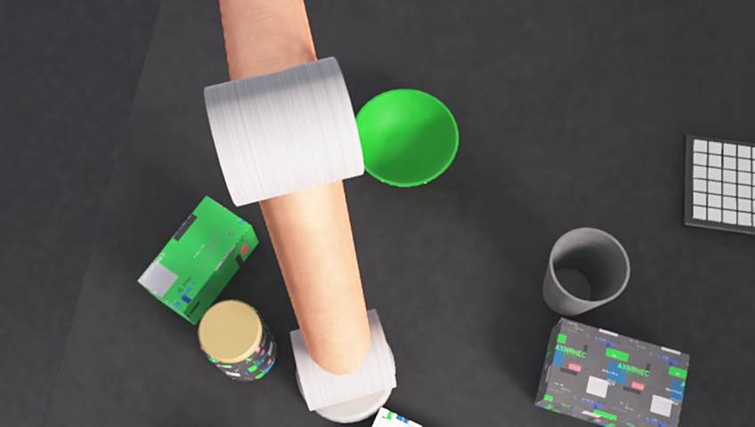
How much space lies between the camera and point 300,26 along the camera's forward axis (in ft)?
2.04

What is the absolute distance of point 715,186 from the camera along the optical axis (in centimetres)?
104.2

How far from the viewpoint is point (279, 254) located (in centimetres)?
68.0

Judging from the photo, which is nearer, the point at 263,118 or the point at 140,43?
the point at 263,118

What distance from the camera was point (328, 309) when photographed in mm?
731

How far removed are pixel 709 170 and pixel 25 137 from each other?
1744 millimetres

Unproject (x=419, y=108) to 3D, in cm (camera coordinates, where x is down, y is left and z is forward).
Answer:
(-14.0, -5.6, 107.4)

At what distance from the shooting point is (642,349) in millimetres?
926

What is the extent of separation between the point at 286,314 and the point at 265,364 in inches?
3.22

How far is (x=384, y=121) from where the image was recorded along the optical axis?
108.0cm

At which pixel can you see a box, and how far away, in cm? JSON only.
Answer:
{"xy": [199, 260], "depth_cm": 95.5}

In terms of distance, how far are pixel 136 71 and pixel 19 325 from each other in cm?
73.4

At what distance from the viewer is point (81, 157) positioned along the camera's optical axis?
2.11 m

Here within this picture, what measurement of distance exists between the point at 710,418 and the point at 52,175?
1712mm

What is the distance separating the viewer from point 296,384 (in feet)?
3.19

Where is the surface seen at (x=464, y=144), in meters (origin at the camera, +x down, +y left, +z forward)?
(-0.093, -0.117, 1.083)

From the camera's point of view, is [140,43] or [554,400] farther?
[140,43]

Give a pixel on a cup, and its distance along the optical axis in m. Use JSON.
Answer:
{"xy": [585, 271], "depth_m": 1.005}
